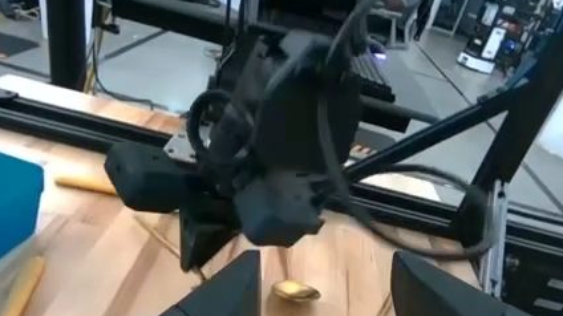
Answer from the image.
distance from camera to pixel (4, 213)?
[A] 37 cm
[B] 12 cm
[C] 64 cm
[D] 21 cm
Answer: A
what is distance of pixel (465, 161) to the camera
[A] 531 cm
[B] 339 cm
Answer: B
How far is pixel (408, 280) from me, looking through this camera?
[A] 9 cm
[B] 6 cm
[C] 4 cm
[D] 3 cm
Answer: A
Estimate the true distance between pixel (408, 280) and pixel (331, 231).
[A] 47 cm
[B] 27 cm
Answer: A
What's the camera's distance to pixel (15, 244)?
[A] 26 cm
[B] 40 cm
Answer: B
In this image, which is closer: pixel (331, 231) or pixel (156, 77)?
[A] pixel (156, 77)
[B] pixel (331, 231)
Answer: B
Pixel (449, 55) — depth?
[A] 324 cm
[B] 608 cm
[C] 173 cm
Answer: B
